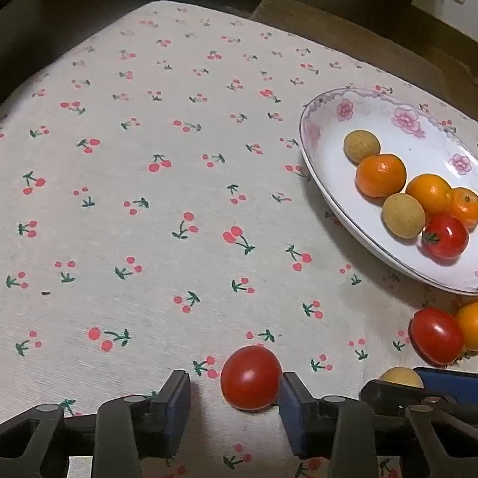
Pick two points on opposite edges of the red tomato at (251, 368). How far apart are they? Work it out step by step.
Physical size ≈ 3.1 cm
Endpoints: (243, 411), (257, 344)
Apparent size = √((257 - 243)² + (411 - 344)²) = 68 px
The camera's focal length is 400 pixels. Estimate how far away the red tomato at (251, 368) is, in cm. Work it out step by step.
Distance from the camera = focal length · physical size / apparent size = 400 · 3.1 / 68 = 18.2 cm
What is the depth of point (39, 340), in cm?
17.0
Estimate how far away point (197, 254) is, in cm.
21.4
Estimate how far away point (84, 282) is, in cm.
19.0
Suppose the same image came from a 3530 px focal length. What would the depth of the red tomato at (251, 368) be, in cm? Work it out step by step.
Distance from the camera = focal length · physical size / apparent size = 3530 · 3.1 / 68 = 160.9 cm
